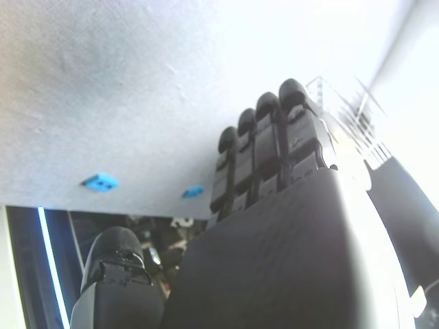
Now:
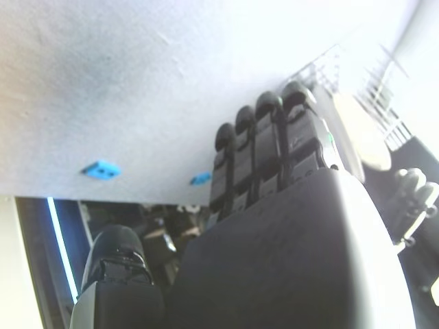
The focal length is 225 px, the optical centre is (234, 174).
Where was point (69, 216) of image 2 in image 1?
[59, 227]
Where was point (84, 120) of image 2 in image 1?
[91, 136]
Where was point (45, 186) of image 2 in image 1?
[45, 197]
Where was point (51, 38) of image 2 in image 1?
[72, 67]
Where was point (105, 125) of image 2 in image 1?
[110, 142]
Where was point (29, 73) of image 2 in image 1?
[49, 95]
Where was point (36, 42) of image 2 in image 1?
[59, 70]
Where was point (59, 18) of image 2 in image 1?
[82, 51]
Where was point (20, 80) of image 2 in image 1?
[39, 101]
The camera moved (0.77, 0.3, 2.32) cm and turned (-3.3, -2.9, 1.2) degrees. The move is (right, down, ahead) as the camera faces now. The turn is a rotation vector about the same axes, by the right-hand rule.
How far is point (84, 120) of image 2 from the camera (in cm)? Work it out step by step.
In image 1: (91, 136)
Lens distortion: small
With the camera's turn undone = (91, 136) rotated by (3.3, 2.9, -1.2) degrees = (104, 127)
Shift in x = 104 - 84 = 20 px
Pixels from centre = 104 - 234 = -130 px
Depth = (focal length * move right - pixels from centre * move ahead) / shift = (225 * 0.77 - (-130) * 2.32) / 20 = (173.25 - (-301.6)) / 20 = 474.85 / 20 = 23.7 cm
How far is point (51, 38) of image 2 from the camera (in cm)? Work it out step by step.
In image 1: (72, 67)
Lens distortion: too large to triangulate
Estimated depth: about 15.4 cm
